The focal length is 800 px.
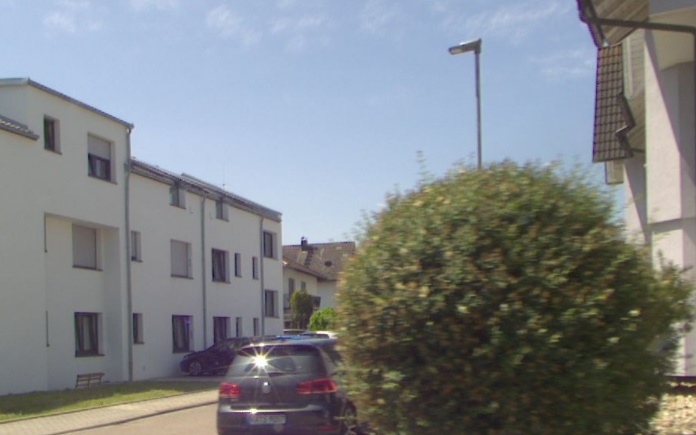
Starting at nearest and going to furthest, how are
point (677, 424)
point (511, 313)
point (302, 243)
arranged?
1. point (511, 313)
2. point (677, 424)
3. point (302, 243)

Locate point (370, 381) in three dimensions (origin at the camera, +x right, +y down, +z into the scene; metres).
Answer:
(0.17, 1.15, 5.85)

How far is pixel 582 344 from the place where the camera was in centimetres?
547

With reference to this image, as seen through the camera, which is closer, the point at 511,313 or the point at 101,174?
the point at 511,313

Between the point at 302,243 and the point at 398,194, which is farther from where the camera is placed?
the point at 302,243

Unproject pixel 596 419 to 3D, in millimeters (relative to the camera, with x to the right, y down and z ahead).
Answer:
(1654, 1320, 5551)

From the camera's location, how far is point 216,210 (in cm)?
3476

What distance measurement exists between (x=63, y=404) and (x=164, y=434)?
18.7 feet

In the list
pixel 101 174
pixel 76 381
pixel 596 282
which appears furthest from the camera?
pixel 101 174

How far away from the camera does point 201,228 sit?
109 feet

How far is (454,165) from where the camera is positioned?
6.09 metres

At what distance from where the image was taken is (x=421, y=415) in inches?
219

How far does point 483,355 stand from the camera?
5288mm

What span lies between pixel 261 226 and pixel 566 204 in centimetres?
3413

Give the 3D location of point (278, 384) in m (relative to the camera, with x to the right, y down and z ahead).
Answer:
(-0.86, 1.96, 9.66)

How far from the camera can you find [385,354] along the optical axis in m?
5.69

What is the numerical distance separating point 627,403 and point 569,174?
1.79 m

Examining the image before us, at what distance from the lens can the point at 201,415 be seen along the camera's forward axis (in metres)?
15.8

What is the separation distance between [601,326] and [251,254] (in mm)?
33279

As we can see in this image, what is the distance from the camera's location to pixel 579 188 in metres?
6.13

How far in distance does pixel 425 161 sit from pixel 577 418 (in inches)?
76.1

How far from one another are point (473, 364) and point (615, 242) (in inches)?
51.5

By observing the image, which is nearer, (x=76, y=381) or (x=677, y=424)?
(x=677, y=424)
